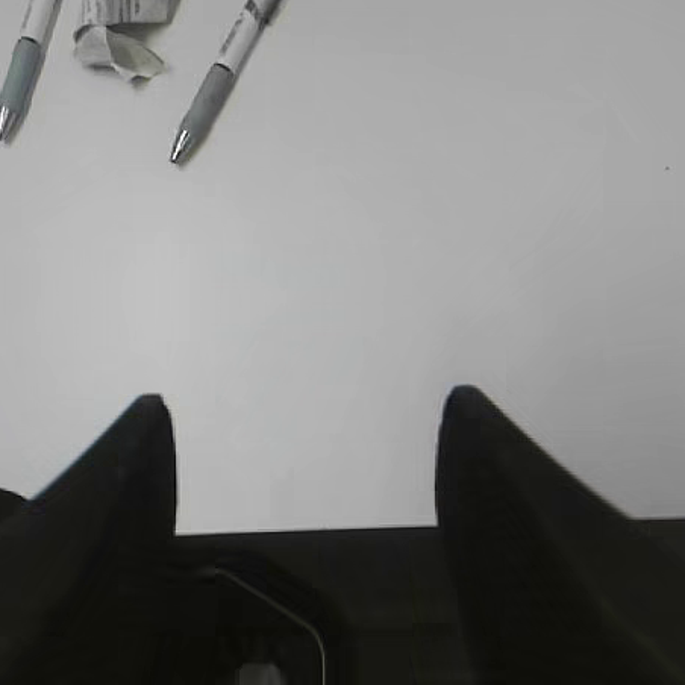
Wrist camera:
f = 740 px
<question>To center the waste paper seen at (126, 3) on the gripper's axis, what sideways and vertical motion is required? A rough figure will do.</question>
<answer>It's 8 cm left and 5 cm up.</answer>
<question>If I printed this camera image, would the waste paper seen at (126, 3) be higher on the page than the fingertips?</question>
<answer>Yes.</answer>
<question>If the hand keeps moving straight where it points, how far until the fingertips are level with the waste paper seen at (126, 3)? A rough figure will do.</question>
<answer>30 cm ahead.</answer>
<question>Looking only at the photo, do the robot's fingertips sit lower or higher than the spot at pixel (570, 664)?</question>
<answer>In the photo, the robot's fingertips appear higher than the spot at pixel (570, 664).</answer>
